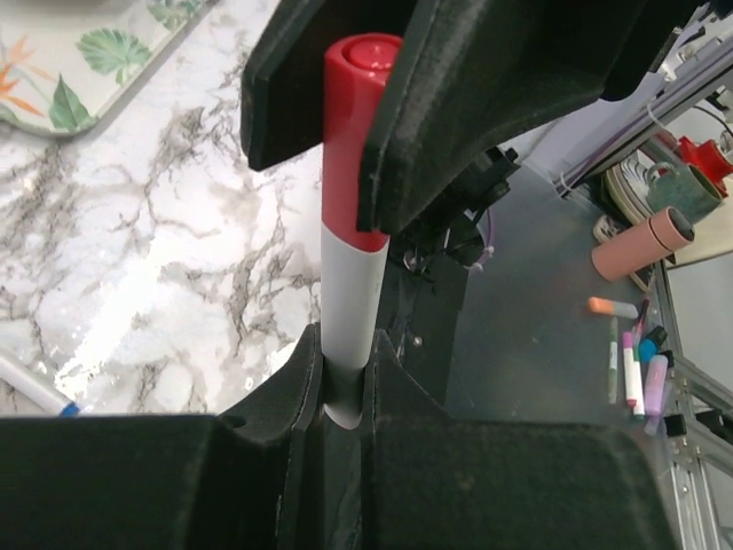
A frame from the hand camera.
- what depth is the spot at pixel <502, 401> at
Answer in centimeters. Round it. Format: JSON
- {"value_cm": 51}
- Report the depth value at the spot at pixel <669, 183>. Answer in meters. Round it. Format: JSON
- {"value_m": 0.81}
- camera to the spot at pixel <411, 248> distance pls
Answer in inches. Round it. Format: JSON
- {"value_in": 21}
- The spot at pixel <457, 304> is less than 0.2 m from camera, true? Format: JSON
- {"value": false}
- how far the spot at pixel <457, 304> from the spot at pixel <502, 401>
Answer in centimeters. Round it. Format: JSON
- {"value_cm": 12}
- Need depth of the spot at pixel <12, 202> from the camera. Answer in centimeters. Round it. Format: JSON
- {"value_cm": 34}
